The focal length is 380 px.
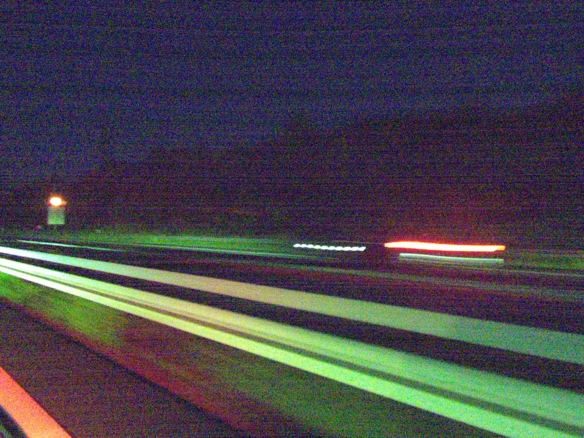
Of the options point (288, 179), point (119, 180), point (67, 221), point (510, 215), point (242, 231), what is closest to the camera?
point (510, 215)

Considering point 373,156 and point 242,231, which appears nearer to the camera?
point 373,156

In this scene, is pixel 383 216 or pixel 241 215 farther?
pixel 241 215

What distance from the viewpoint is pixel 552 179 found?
21670 millimetres

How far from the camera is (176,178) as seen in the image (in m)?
48.4

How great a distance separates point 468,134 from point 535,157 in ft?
22.2

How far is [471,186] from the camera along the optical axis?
25.4 meters

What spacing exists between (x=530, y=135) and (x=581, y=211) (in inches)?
247

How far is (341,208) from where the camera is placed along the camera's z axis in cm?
3172

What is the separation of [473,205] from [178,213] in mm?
34523

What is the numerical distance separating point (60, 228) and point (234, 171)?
1926 inches

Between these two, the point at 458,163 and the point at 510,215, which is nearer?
the point at 510,215

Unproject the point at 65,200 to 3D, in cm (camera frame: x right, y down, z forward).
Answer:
(-4539, -365, 7560)

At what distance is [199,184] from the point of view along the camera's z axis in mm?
47118

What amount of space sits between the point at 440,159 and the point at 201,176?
97.1 ft

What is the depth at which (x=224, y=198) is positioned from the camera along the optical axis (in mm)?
42365

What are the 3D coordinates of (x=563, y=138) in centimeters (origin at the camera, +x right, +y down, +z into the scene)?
(1618, -469, 2265)

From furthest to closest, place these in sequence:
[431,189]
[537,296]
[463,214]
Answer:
[431,189], [463,214], [537,296]

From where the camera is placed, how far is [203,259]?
7.57m

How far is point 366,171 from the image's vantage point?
103ft

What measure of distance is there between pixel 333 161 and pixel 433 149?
312 inches

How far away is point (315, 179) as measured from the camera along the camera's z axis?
34.2m

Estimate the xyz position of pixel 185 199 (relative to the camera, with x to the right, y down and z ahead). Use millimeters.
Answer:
(-13356, -2380, 47444)
